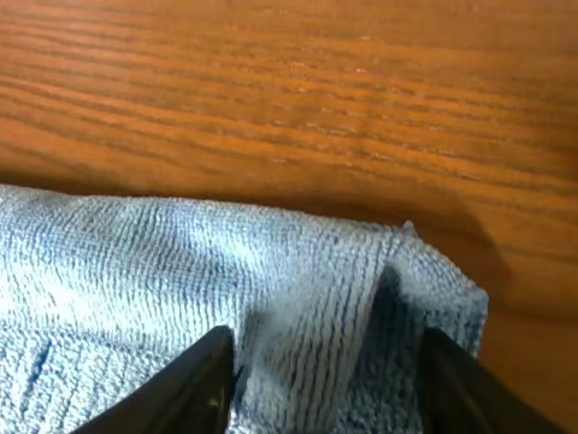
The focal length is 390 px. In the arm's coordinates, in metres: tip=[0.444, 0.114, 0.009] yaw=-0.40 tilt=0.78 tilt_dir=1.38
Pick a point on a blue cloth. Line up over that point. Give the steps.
Blue cloth: pixel (90, 281)
Spot straight below the gripper: (323, 358)
Error right in the picture ≈ -0.066 m
Error up in the picture ≈ 0.019 m
Picture right, in the arm's axes = (cos(yaw), sin(yaw)) = (cos(-0.40), sin(-0.40)) = (0.921, -0.389)
Picture up, in the arm's axes = (-sin(yaw), cos(yaw)) = (0.389, 0.921)
Move = error right × picture right + error up × picture up = -0.066 × (0.921, -0.389) + 0.019 × (0.389, 0.921) = (-0.053, 0.043) m
Target = tip + move = (0.444, 0.114) + (-0.053, 0.043) = (0.391, 0.157) m
Length of the move = √((-0.053)² + 0.043²) = 0.068 m
Lined up before moving (within 0.02 m)? 0.068 ≥ 0.02, so no
